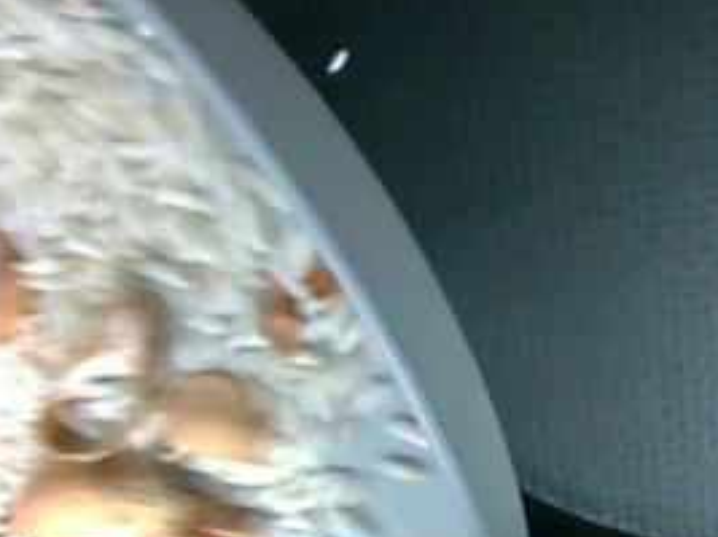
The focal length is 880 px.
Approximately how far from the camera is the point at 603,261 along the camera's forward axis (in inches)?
9.32

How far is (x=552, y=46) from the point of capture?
0.720 feet

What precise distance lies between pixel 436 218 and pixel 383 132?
0.087 feet

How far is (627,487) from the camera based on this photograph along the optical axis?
258 mm

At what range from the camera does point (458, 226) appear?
0.237 metres

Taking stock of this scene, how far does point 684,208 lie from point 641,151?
2.0cm

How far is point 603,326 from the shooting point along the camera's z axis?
0.796 ft

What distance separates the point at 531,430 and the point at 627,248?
0.062 m

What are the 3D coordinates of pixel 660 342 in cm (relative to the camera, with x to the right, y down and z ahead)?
(8.7, 2.1, 24.3)

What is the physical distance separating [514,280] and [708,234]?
0.056 meters

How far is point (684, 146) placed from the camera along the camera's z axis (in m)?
0.224

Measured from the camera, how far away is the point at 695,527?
0.861 feet

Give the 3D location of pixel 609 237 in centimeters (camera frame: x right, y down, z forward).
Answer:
(6.9, -0.9, 23.4)

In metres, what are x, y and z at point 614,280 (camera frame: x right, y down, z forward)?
(0.072, 0.003, 0.238)

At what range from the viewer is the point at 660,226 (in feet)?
0.760

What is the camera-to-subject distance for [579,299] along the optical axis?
0.241m
